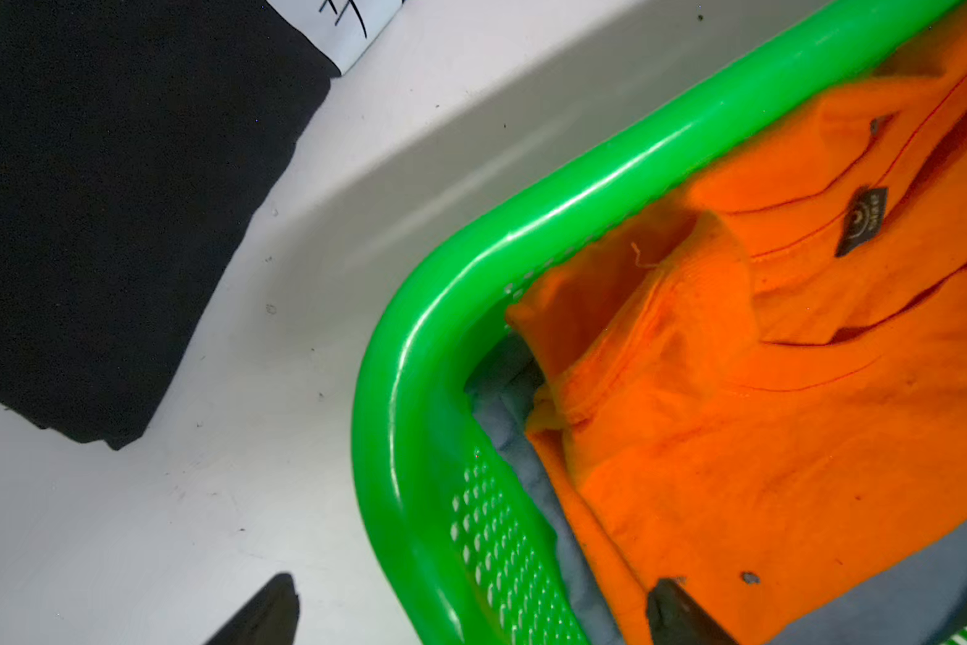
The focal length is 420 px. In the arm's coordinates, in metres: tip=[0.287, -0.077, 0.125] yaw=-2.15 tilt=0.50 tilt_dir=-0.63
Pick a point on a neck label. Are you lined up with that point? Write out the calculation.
Neck label: pixel (862, 220)
Where the gripper would land: (475, 530)
Offset right in the picture ≈ 0.154 m
Offset up in the picture ≈ 0.103 m
Picture right, in the arm's axes = (cos(yaw), sin(yaw)) = (cos(-2.15), sin(-2.15)) = (-0.547, -0.837)
Picture up, in the arm's axes = (-sin(yaw), cos(yaw)) = (0.837, -0.547)
Move = offset right · picture right + offset up · picture up = 0.154 · (-0.547, -0.837) + 0.103 · (0.837, -0.547) = (0.002, -0.185) m
Target = tip + move = (0.287, -0.077) + (0.002, -0.185) = (0.289, -0.262) m
Distance to move = √(0.002² + (-0.185)²) = 0.185 m
Lined up (within 0.02 m)? 0.185 ≥ 0.02, so no
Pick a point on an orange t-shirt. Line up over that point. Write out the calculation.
Orange t-shirt: pixel (790, 446)
Where the gripper would land: (475, 530)
Offset right in the picture ≈ 0.144 m
Offset up in the picture ≈ 0.016 m
Picture right, in the arm's axes = (cos(yaw), sin(yaw)) = (cos(-2.15), sin(-2.15)) = (-0.547, -0.837)
Picture up, in the arm's axes = (-sin(yaw), cos(yaw)) = (0.837, -0.547)
Move = offset right · picture right + offset up · picture up = 0.144 · (-0.547, -0.837) + 0.016 · (0.837, -0.547) = (-0.065, -0.129) m
Target = tip + move = (0.287, -0.077) + (-0.065, -0.129) = (0.222, -0.206) m
Distance to move = √((-0.065)² + (-0.129)²) = 0.144 m
Lined up before moving (within 0.02 m)? 0.144 ≥ 0.02, so no
